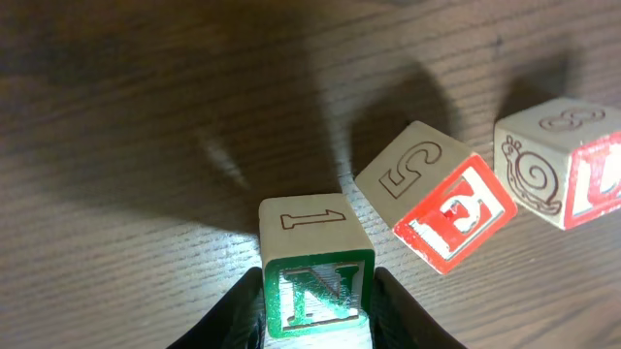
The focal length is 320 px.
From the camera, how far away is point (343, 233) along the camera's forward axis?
0.086 m

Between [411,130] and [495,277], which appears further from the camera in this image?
[495,277]

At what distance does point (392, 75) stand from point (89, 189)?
3.73 inches

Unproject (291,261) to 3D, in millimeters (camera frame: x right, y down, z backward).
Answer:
(-5, 21, -77)

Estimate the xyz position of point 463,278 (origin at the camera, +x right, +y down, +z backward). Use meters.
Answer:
(0.071, 0.049, -0.147)

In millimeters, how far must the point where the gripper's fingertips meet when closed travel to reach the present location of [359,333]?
69

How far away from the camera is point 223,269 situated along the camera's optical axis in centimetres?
11.1

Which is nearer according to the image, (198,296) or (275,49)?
(275,49)

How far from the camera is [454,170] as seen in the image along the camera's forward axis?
8.0 cm

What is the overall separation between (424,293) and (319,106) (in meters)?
0.103

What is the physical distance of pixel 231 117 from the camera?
0.090m

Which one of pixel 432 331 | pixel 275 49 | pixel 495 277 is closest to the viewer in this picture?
pixel 432 331

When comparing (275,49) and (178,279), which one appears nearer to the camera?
(275,49)

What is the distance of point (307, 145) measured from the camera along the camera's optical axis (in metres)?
0.099

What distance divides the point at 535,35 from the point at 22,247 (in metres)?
0.172

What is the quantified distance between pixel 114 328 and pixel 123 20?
10.1 cm

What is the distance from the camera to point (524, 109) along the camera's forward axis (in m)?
0.114

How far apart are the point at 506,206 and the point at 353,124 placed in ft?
0.166

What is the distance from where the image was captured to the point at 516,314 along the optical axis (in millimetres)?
171

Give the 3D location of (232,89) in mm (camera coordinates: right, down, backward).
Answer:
(-22, -24, -87)

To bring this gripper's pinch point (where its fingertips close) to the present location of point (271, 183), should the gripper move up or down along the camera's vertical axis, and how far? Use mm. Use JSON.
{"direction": "up", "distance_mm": 31}

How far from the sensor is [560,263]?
16.1 centimetres

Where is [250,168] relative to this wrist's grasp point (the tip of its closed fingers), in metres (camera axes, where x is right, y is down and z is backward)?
(-0.018, -0.036, -0.003)

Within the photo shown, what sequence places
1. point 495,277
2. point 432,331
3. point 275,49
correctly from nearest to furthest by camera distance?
point 432,331 → point 275,49 → point 495,277

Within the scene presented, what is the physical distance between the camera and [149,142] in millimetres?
87

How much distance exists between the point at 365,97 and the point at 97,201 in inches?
3.34

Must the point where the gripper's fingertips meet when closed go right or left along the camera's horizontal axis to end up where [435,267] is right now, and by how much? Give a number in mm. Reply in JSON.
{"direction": "right", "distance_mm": 37}
